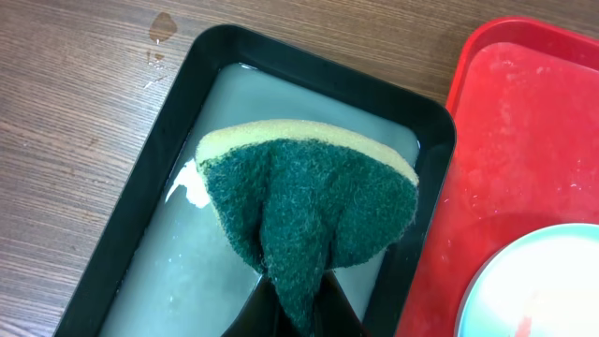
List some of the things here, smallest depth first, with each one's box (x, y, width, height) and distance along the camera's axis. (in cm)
- black tray: [55, 25, 401, 312], 22.2 cm
- white bowl: [456, 224, 143, 113], 22.3 cm
- red tray: [397, 18, 202, 319], 24.5 cm

